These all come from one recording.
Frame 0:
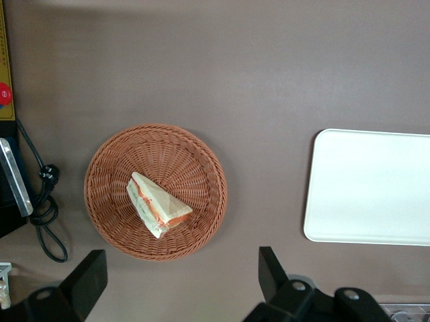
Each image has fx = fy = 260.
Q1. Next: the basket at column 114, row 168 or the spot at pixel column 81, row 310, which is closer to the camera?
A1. spot at pixel column 81, row 310

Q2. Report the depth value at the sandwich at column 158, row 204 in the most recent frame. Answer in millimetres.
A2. 485

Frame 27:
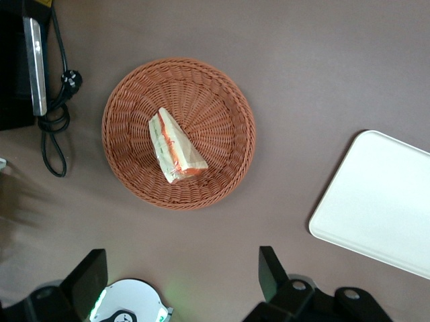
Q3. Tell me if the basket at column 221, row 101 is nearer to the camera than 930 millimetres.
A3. yep

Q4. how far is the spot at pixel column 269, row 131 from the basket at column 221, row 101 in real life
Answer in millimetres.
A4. 117

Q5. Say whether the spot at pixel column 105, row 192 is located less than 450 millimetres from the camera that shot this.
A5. nope

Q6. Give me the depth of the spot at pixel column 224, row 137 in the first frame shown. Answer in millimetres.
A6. 573

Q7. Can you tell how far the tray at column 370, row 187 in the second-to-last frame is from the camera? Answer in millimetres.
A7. 600

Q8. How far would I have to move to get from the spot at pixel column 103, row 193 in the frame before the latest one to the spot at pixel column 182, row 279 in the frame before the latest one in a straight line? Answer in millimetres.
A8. 278

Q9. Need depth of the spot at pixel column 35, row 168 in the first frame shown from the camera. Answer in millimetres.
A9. 572

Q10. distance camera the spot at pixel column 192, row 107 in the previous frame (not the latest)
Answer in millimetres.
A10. 559

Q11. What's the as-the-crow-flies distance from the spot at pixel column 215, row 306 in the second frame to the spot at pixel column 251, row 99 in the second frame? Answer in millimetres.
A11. 522

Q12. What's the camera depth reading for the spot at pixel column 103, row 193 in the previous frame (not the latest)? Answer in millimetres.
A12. 560

